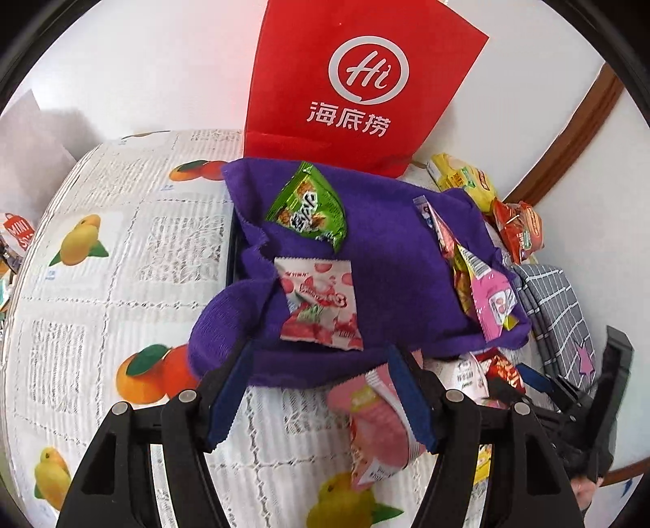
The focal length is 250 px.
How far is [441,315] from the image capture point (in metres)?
0.236

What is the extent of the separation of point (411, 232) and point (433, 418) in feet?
0.852

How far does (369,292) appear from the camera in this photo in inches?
8.88

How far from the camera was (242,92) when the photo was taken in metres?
0.273

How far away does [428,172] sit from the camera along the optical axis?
16.18 inches

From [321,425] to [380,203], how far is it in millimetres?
249

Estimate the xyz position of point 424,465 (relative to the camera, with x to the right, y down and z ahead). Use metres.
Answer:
(0.087, 0.154, 0.155)

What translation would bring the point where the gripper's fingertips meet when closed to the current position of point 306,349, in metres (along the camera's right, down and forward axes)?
(-0.010, 0.012, 0.040)

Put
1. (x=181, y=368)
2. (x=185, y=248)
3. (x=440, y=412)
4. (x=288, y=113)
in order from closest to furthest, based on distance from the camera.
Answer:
(x=440, y=412), (x=181, y=368), (x=185, y=248), (x=288, y=113)

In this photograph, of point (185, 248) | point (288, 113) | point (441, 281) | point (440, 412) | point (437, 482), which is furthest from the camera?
point (441, 281)

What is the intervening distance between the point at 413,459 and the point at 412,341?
108 millimetres

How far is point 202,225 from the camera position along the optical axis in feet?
0.715

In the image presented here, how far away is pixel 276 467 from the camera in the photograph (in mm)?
135

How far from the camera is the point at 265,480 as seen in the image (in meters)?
0.127

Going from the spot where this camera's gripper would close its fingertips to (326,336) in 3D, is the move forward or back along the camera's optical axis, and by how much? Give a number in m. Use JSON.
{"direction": "forward", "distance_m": 0.045}

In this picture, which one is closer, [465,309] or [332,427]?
[332,427]

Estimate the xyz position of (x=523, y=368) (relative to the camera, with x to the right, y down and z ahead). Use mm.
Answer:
(236, 100, 206)

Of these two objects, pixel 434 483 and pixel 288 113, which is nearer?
pixel 434 483

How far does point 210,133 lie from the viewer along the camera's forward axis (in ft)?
0.996

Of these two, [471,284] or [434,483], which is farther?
[471,284]

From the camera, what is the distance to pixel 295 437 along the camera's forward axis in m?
0.151

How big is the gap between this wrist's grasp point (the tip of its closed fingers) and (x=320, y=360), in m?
0.024

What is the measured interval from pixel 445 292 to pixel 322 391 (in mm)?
176

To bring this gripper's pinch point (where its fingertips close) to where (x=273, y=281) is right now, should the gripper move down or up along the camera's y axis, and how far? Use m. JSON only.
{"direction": "up", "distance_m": 0.036}

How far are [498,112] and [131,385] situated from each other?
0.663 meters

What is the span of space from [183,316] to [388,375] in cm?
15.5

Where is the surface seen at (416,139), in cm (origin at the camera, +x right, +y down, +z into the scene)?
(12.3, -18.5, 26.7)
